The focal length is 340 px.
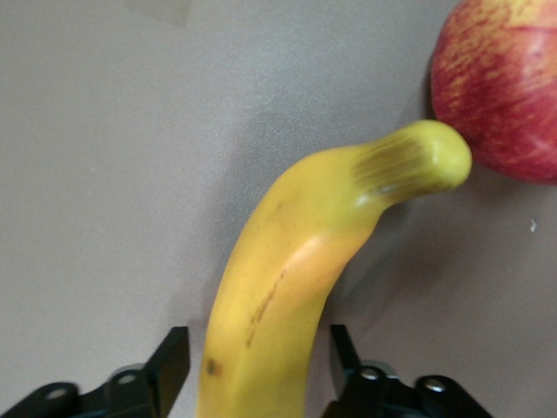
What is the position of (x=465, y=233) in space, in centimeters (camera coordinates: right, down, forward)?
(8.0, 0.9, 14.6)

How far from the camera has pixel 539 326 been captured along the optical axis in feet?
0.48

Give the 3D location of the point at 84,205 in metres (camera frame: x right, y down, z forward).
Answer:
(-0.093, -0.004, 0.159)

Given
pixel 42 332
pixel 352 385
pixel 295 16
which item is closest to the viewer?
pixel 352 385

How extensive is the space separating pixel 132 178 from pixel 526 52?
15.0cm

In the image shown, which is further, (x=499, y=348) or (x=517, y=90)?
(x=499, y=348)

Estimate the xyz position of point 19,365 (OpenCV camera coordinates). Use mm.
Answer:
(-135, 79, 173)

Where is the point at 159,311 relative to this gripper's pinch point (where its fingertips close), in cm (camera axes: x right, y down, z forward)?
(-4.8, -1.5, -0.2)

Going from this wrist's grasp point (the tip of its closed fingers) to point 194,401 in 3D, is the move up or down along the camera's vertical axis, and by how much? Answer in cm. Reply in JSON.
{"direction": "down", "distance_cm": 3.1}

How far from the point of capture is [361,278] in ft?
0.50

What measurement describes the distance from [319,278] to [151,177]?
94 millimetres

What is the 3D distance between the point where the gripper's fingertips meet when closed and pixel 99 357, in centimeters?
8.2

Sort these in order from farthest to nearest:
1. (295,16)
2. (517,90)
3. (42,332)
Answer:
(42,332), (295,16), (517,90)

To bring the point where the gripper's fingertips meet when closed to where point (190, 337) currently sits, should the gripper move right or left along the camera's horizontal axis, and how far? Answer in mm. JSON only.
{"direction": "left", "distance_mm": 34}

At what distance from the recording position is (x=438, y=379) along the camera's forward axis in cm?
10.3

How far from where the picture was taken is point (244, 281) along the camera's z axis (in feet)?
0.36

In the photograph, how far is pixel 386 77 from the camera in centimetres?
14.1

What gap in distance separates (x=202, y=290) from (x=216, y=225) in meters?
0.03

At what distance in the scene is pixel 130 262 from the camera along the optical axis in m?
0.16

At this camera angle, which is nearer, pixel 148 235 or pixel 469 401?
pixel 469 401

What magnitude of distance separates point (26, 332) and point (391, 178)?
0.625 ft

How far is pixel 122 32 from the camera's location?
148 mm

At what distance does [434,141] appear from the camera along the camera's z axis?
0.09m

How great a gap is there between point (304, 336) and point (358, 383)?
2.2cm

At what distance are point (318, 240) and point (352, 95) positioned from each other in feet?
0.24

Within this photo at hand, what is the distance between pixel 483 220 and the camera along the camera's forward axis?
5.69 inches

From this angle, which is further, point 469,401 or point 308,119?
point 308,119
